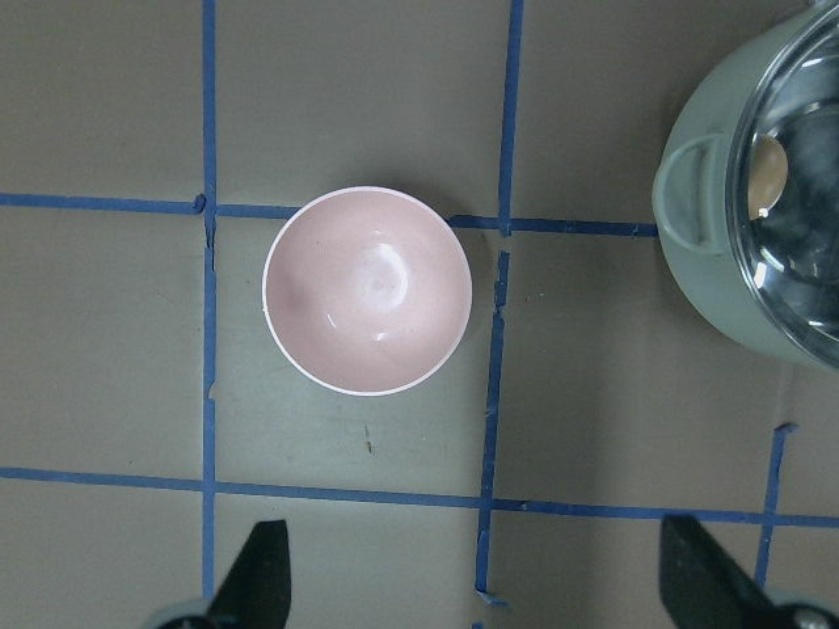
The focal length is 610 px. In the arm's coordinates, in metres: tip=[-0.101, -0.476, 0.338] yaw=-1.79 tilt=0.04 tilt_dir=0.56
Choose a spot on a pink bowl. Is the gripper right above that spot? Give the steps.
Pink bowl: at (369, 282)
Where the gripper would land: (452, 349)
Error right in the image: about -0.065 m
Error up in the image: about 0.057 m
Image right, in the arm's axes = (cos(yaw), sin(yaw)) = (cos(-1.79), sin(-1.79)) = (-0.217, -0.976)
Image up, in the arm's axes = (-sin(yaw), cos(yaw)) = (0.976, -0.217)
Move = error right * image right + error up * image up = -0.065 * (-0.217, -0.976) + 0.057 * (0.976, -0.217) = (0.070, 0.051) m
New position = tip + move = (-0.101, -0.476) + (0.070, 0.051) = (-0.031, -0.425) m
Distance to move = sqrt(0.070^2 + 0.051^2) = 0.087 m
Lined up (within 0.02 m)? 0.087 >= 0.02, so no
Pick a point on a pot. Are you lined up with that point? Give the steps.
Pot: at (747, 177)
Where the gripper would land: (452, 349)
Error right in the image: about 0.172 m
Error up in the image: about 0.116 m
Image right, in the arm's axes = (cos(yaw), sin(yaw)) = (cos(-1.79), sin(-1.79)) = (-0.217, -0.976)
Image up, in the arm's axes = (-sin(yaw), cos(yaw)) = (0.976, -0.217)
Move = error right * image right + error up * image up = 0.172 * (-0.217, -0.976) + 0.116 * (0.976, -0.217) = (0.076, -0.193) m
New position = tip + move = (-0.101, -0.476) + (0.076, -0.193) = (-0.025, -0.669) m
Distance to move = sqrt(0.076^2 + (-0.193)^2) = 0.207 m
Lined up (within 0.02 m)? 0.207 >= 0.02, so no
